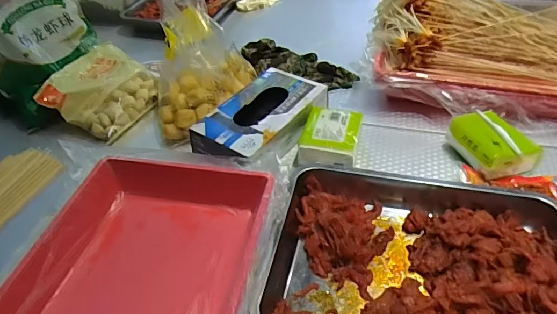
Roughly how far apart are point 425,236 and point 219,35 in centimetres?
50.4

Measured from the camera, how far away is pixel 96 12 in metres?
1.090

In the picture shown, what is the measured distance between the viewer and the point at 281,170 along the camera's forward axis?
1.799 feet

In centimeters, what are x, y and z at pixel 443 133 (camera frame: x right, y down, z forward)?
(27.9, -4.1, 70.8)

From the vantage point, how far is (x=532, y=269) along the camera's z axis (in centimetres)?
48.4

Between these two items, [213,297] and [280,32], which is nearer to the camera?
[213,297]

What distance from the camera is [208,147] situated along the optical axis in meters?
0.639

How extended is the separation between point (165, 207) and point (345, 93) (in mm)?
412

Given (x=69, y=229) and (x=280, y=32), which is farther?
(x=280, y=32)

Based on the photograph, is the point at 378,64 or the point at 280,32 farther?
the point at 280,32

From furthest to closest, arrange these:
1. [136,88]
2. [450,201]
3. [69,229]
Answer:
[136,88]
[450,201]
[69,229]

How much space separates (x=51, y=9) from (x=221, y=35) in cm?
34.0

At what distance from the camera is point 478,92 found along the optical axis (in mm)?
696

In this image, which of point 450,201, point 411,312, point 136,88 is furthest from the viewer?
point 136,88

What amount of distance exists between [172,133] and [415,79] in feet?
1.409

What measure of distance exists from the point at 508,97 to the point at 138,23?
35.28 inches

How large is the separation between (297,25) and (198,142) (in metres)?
0.606

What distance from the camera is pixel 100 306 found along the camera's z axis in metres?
0.493

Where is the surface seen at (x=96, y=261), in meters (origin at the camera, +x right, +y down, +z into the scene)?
(-0.232, 0.133, 0.530)

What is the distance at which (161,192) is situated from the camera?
60.0 centimetres

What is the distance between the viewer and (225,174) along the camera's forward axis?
0.565 meters

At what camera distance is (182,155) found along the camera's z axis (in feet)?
1.945

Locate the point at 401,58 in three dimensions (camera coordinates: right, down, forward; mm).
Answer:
(234, -188, 787)
